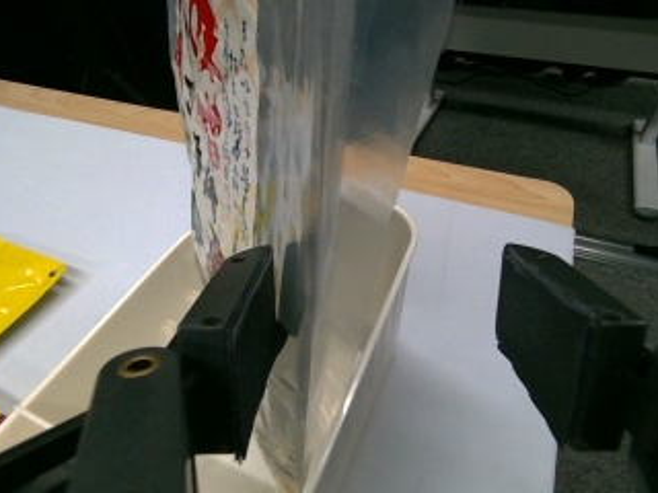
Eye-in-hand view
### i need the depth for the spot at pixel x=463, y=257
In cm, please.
31.5 centimeters

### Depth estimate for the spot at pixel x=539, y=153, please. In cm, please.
150.0 centimeters

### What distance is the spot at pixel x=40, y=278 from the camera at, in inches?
12.4 inches

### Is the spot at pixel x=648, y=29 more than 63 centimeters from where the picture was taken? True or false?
true

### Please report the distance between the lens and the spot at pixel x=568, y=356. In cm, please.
7.2 centimeters

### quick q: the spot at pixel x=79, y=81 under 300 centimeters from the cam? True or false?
true

